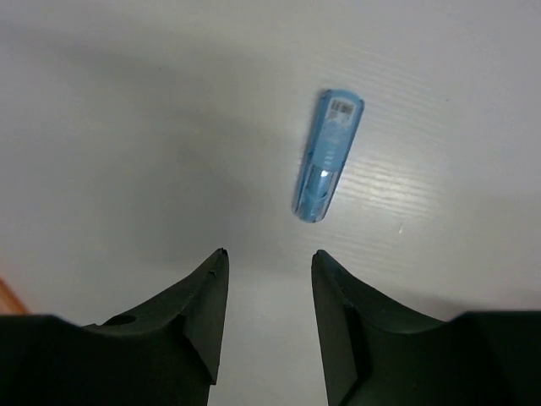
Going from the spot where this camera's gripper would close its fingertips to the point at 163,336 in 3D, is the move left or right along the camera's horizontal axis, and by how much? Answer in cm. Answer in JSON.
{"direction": "left", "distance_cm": 1.8}

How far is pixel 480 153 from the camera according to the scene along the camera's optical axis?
225mm

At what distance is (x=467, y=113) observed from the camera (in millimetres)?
219

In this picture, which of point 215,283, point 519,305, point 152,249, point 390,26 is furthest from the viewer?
point 519,305

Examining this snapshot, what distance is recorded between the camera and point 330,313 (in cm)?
10.1

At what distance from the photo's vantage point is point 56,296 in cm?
23.3

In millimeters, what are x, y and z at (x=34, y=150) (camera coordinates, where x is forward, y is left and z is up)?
(212, 156, 37)

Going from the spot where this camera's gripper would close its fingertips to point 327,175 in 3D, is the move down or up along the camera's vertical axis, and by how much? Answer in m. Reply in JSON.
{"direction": "up", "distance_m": 0.042}

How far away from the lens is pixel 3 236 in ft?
0.73

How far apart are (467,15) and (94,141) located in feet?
0.82

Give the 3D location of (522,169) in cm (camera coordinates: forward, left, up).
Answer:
(22.9, -17.1, 2.6)

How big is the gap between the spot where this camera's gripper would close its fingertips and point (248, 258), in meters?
0.09

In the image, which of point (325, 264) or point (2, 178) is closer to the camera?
point (325, 264)

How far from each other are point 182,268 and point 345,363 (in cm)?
17.3

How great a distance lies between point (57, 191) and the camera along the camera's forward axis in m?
0.22

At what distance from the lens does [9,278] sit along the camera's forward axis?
22.9 centimetres

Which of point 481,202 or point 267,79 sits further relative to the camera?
point 481,202

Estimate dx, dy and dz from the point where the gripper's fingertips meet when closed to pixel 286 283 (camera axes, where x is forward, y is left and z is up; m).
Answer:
(0.090, -0.010, -0.033)

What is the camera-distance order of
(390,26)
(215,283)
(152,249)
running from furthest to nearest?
(152,249) → (390,26) → (215,283)

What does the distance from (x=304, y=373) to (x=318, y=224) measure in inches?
4.67

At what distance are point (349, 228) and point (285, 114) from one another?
3.51 inches

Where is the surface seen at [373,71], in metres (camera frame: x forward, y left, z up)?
(0.211, -0.062, 0.087)

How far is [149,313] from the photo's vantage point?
0.258ft

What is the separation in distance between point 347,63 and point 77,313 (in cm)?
25.3

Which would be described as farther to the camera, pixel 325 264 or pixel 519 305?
pixel 519 305

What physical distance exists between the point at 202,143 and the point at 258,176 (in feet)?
0.14

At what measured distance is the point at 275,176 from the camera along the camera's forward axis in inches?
8.76
